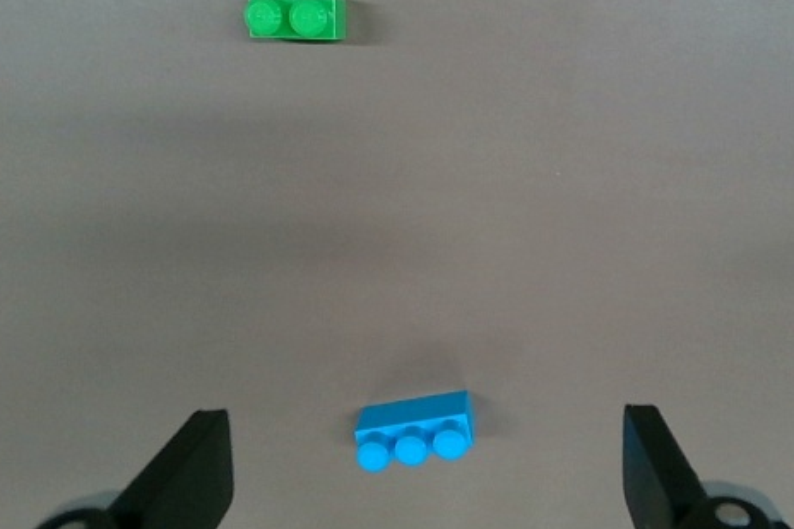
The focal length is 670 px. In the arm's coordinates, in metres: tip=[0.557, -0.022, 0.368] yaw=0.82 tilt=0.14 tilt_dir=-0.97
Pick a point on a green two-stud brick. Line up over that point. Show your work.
Green two-stud brick: pixel (274, 16)
Spot straight below the gripper: (473, 143)
Offset right in the picture ≈ -0.136 m
Offset up in the picture ≈ 0.102 m
Picture right, in the arm's axes = (cos(yaw), sin(yaw)) = (cos(0.82), sin(0.82)) = (0.682, 0.731)
Picture up, in the arm's axes = (-sin(yaw), cos(yaw)) = (-0.731, 0.682)
Move = offset right · picture right + offset up · picture up = -0.136 · (0.682, 0.731) + 0.102 · (-0.731, 0.682) = (-0.167, -0.030) m
Goal = tip + move = (0.557, -0.022) + (-0.167, -0.030) = (0.390, -0.052) m
Distance to move = √((-0.167)² + (-0.030)²) = 0.170 m
Lined up before the move (within 0.02 m)? 0.170 ≥ 0.02, so no
